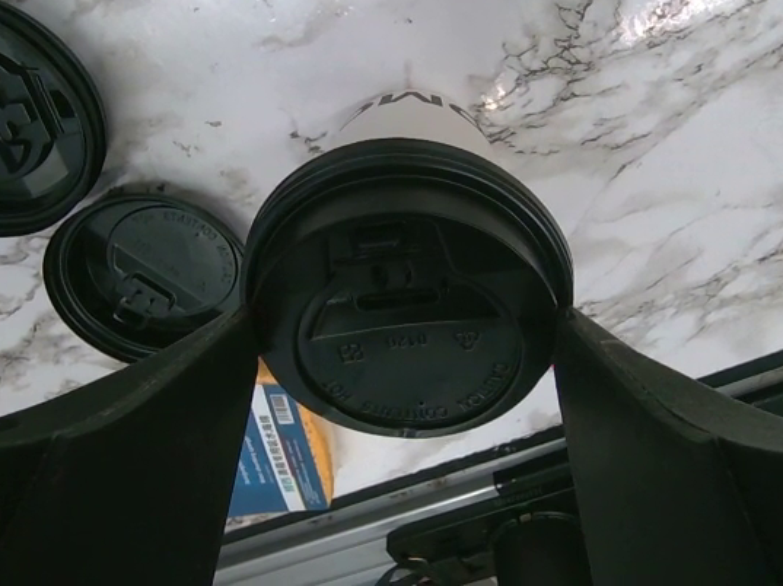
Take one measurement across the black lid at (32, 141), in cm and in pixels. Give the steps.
Actual span ~ 8.4 cm
Opposite edges: (32, 19), (32, 231)
Span in the image = 231 - 19 = 212 px
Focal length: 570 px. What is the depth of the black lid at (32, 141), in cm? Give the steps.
Depth = focal length * actual span / span in the image = 570 * 8.4 / 212 = 22.6 cm
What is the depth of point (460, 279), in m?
0.138
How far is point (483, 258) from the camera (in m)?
0.136
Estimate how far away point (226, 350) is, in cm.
11.8
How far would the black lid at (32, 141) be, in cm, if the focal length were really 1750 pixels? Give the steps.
Depth = focal length * actual span / span in the image = 1750 * 8.4 / 212 = 69.3 cm
